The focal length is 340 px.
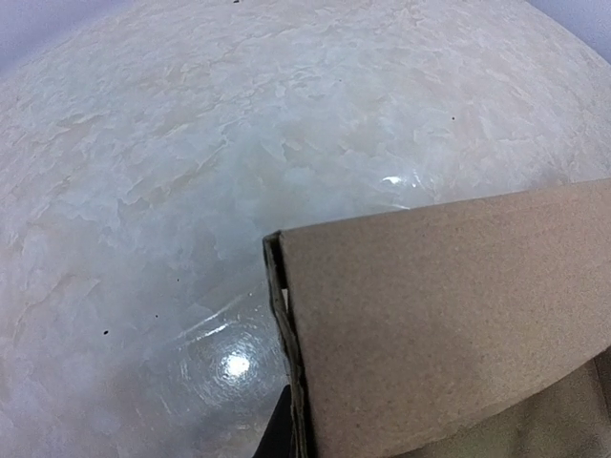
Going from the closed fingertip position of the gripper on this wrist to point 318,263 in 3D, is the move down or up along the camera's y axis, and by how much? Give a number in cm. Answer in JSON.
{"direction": "up", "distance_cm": 4.4}

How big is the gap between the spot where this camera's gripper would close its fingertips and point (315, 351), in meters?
0.048

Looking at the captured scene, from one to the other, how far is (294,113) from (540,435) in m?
0.249

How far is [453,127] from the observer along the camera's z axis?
22.2cm

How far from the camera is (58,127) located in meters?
0.220

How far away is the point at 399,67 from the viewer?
10.01 inches

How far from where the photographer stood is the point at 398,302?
0.061 metres

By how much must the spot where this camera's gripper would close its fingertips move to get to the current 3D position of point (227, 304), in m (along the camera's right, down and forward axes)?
(-0.040, -0.014, 0.066)

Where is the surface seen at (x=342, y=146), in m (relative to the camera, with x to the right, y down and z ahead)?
(0.023, -0.053, 0.209)

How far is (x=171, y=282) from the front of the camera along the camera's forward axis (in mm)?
165

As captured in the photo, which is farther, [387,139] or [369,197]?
[387,139]

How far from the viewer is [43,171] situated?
0.653 ft

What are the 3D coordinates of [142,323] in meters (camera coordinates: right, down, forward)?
(-0.083, 0.048, 0.154)

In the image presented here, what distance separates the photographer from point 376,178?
0.198 m

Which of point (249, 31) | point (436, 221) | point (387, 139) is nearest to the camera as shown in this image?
point (436, 221)

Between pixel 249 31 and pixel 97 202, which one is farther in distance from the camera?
pixel 249 31

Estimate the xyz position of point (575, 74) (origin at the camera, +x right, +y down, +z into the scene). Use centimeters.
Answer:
(32.7, -18.8, 28.7)

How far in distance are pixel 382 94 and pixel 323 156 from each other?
0.258ft

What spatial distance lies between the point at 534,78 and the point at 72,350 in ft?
1.447

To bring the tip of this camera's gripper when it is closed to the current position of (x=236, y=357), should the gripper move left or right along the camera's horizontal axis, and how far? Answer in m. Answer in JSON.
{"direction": "left", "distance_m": 0.034}

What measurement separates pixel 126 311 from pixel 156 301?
0.060 ft

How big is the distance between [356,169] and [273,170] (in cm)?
5.0

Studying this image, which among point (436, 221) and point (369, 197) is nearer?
point (436, 221)

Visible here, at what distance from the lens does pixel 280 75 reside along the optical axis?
242 mm

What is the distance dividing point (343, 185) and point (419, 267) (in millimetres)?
133

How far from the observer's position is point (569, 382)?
0.131 m

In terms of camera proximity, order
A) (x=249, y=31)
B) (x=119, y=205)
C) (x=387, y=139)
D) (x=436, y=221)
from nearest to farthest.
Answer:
(x=436, y=221) < (x=119, y=205) < (x=387, y=139) < (x=249, y=31)
